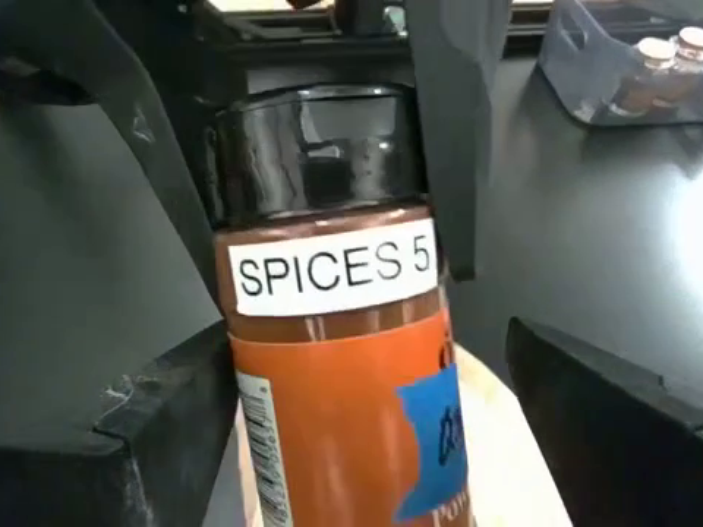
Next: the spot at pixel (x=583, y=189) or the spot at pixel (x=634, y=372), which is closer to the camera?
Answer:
The spot at pixel (x=634, y=372) is in front.
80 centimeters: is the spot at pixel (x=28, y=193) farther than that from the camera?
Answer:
nope
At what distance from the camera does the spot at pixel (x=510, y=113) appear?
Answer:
45.0 centimeters, roughly.
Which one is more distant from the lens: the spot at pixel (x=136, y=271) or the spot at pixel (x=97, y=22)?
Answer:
the spot at pixel (x=136, y=271)
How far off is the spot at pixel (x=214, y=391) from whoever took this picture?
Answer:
Its depth is about 8.5 centimeters.
